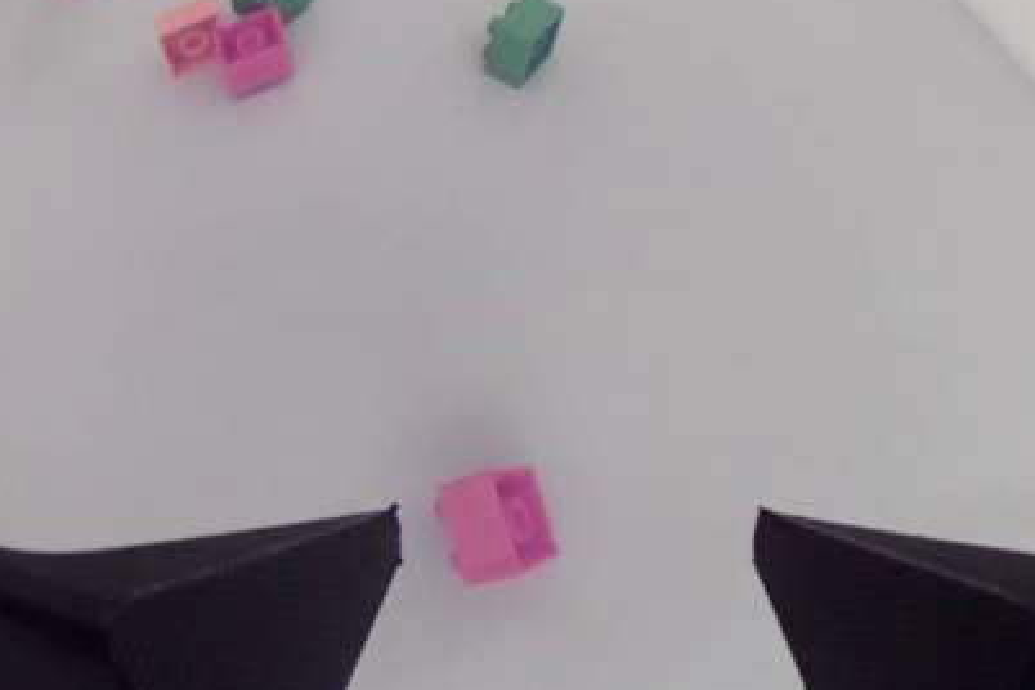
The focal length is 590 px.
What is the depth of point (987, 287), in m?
0.296
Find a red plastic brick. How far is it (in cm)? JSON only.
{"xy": [493, 526], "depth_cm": 15.9}
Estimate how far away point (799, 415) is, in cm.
23.4
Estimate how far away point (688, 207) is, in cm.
24.8
